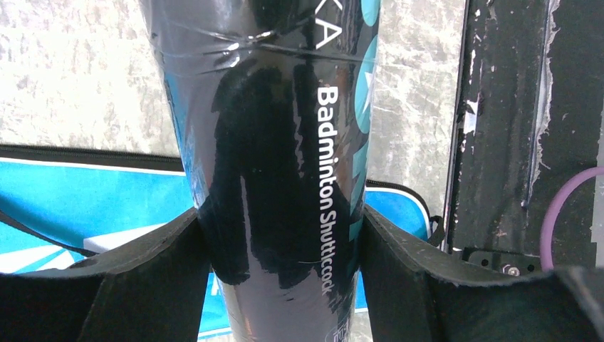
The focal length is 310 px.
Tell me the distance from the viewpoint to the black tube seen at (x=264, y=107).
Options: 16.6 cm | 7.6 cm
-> 7.6 cm
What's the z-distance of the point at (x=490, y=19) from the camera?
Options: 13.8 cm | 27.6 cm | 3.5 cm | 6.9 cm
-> 27.6 cm
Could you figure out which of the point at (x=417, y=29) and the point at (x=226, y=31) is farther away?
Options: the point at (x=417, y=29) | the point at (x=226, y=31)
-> the point at (x=417, y=29)
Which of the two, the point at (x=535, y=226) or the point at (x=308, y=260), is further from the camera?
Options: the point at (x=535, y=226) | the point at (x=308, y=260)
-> the point at (x=535, y=226)
